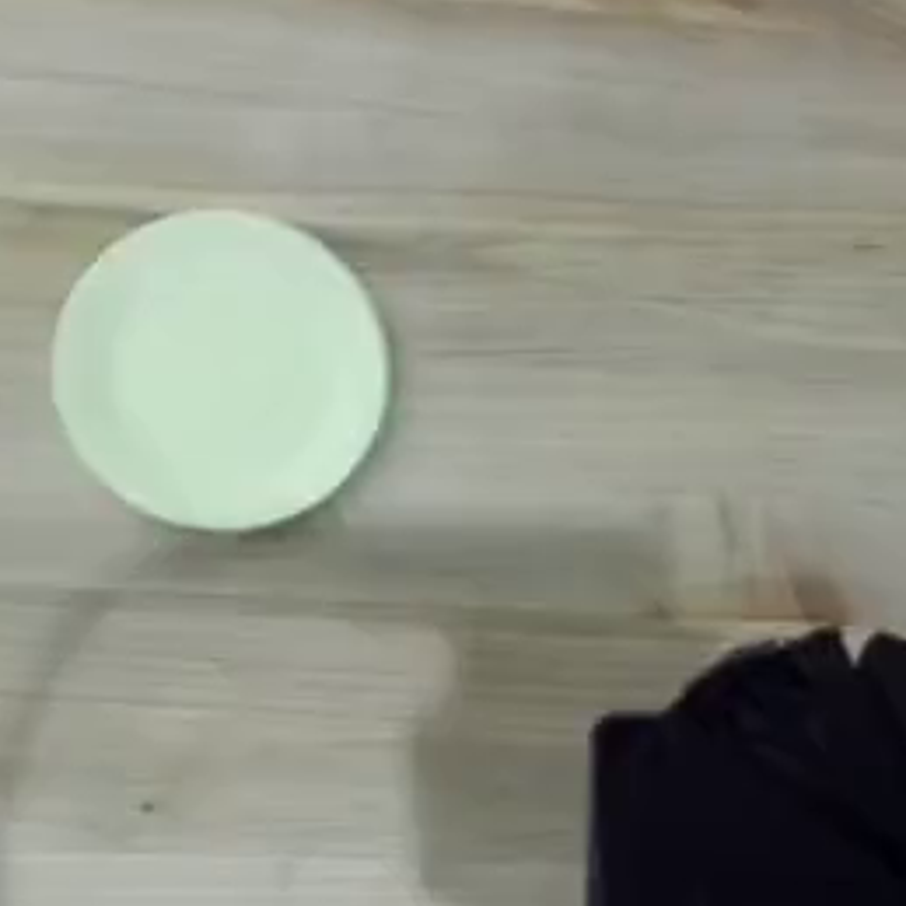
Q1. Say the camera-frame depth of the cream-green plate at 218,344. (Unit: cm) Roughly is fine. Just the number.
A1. 46

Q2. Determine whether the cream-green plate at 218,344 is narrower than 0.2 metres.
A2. yes

